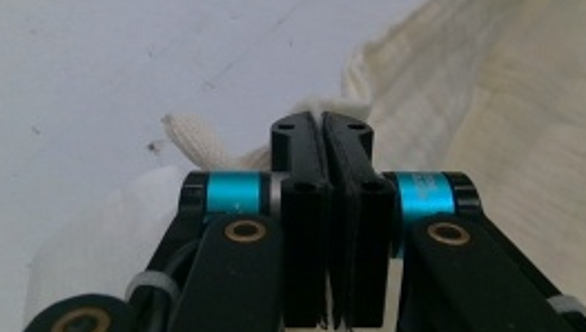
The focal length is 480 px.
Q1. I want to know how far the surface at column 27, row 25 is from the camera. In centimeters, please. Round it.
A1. 25

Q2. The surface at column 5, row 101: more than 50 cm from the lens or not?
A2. nope

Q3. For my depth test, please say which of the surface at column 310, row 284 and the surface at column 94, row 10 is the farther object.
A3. surface at column 94, row 10

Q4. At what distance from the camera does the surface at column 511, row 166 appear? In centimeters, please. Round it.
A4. 20

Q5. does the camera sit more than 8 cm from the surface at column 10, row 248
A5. yep

